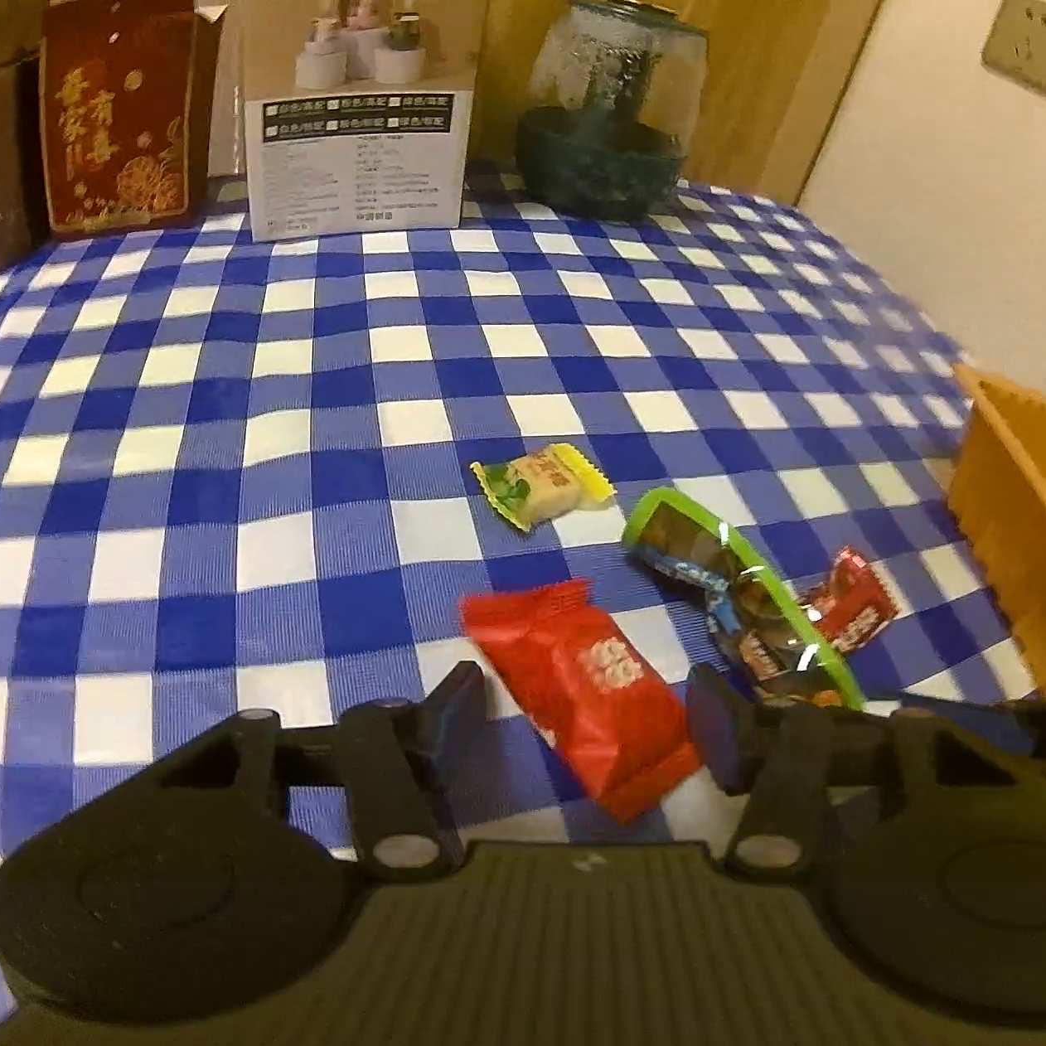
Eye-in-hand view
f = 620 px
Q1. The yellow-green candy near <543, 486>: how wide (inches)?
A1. around 1 in

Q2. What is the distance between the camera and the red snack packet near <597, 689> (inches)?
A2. around 6 in

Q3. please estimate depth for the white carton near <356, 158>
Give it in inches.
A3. around 12 in

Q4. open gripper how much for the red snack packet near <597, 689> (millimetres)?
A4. around 34 mm

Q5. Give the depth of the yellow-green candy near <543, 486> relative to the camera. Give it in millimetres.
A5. around 214 mm

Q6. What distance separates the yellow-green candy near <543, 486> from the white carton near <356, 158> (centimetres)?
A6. around 24 cm

